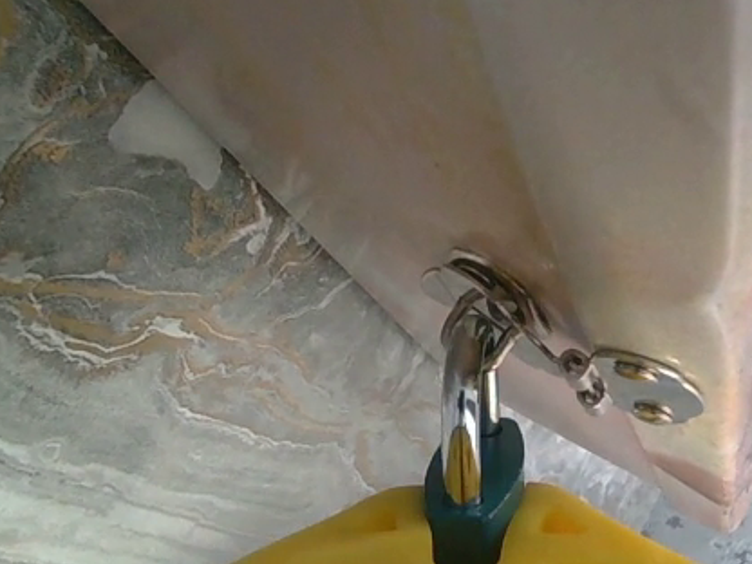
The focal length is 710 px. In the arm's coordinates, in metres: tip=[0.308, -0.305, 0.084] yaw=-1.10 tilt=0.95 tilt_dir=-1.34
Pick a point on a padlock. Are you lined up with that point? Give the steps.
Padlock: pixel (474, 485)
Where the gripper would land, going straight down: (160, 332)
Gap right in the image ≈ -0.004 m
Gap up in the image ≈ 0.017 m, ignoring height (the point only appears below the landing spot because of the viewpoint)
Image right, in the arm's axes = (cos(yaw), sin(yaw)) = (cos(-1.10), sin(-1.10)) = (0.454, -0.891)
Image up, in the arm's axes = (-sin(yaw), cos(yaw)) = (0.891, 0.454)
Move = gap right × image right + gap up × image up = -0.004 × (0.454, -0.891) + 0.017 × (0.891, 0.454) = (0.013, 0.011) m
Goal = tip + move = (0.308, -0.305) + (0.013, 0.011) = (0.321, -0.294) m
Distance to move = √(0.013² + 0.011²) = 0.017 m
Lined up (within 0.02 m)? 0.017 < 0.02, so yes
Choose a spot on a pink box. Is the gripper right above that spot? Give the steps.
Pink box: pixel (411, 47)
Where the gripper would land, going straight down: (160, 332)
Gap right in the image ≈ 0.004 m
Gap up in the image ≈ 0.062 m
Image right, in the arm's axes = (cos(yaw), sin(yaw)) = (cos(-1.10), sin(-1.10)) = (0.454, -0.891)
Image up, in the arm's axes = (-sin(yaw), cos(yaw)) = (0.891, 0.454)
Move = gap right × image right + gap up × image up = 0.004 × (0.454, -0.891) + 0.062 × (0.891, 0.454) = (0.057, 0.025) m
Goal = tip + move = (0.308, -0.305) + (0.057, 0.025) = (0.365, -0.280) m
Distance to move = √(0.057² + 0.025²) = 0.062 m
Lined up (within 0.02 m)? 0.062 ≥ 0.02, so no
